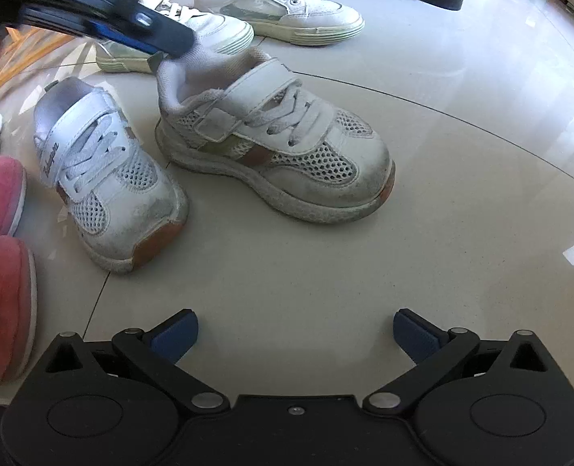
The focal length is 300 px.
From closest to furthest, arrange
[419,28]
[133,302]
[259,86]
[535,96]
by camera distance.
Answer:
[259,86], [133,302], [535,96], [419,28]

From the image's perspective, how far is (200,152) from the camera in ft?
0.551

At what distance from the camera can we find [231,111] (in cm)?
13.3

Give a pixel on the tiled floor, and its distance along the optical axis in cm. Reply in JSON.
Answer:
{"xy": [438, 221], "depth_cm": 17.0}

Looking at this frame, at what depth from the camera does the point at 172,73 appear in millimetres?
139

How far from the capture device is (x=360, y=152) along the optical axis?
14.3 cm

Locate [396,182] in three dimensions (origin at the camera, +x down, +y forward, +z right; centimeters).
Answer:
(-3.2, 18.2, 6.9)

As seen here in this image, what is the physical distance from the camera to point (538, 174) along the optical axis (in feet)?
0.611

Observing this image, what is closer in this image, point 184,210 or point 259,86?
point 259,86

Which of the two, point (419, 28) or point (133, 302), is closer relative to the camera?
point (133, 302)

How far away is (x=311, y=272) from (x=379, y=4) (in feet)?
1.263

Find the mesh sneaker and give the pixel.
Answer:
[280,149]

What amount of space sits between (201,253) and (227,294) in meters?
0.029

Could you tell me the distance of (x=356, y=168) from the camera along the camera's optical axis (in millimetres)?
142

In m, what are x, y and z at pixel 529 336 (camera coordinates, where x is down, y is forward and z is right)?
(0.030, 0.064, 0.071)

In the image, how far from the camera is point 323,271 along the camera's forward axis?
15.9 centimetres

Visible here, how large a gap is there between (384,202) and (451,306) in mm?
73

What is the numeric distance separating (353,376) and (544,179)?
0.733 feet

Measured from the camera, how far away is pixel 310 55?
24.6 centimetres
